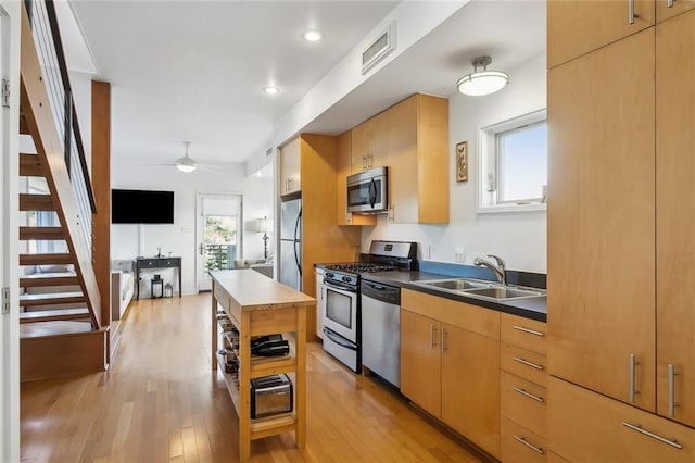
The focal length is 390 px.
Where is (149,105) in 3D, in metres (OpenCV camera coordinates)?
(-2.28, -1.45, 4.44)

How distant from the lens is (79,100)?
4113 millimetres

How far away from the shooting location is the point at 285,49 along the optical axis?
3.03m

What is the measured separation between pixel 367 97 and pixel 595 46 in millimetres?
1978

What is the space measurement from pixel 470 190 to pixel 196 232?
21.0 feet

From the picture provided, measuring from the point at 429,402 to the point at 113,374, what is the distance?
9.08ft

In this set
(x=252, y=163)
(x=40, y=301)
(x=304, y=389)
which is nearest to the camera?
(x=304, y=389)

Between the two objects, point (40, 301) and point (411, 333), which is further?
point (40, 301)

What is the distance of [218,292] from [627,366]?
8.77 ft

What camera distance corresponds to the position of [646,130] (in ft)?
4.09

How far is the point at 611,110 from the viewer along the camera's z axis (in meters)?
1.34

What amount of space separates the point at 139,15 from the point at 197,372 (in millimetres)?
2857

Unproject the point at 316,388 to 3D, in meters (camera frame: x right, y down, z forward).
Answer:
(-0.25, 1.26, 3.10)

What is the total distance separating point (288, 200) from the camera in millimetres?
4750

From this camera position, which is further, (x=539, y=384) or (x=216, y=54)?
(x=216, y=54)

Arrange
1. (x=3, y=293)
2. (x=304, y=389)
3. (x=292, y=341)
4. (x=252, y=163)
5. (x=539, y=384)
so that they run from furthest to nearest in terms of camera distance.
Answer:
(x=252, y=163), (x=292, y=341), (x=304, y=389), (x=539, y=384), (x=3, y=293)

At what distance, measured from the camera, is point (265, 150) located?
21.9 ft

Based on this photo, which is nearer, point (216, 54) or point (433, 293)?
point (433, 293)

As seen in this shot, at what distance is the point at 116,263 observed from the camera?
714 cm

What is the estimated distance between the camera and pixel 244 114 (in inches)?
188

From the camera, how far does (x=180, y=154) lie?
7.28 m

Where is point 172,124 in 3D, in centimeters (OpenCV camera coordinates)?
(-237, -145, 521)

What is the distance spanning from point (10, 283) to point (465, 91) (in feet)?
8.15
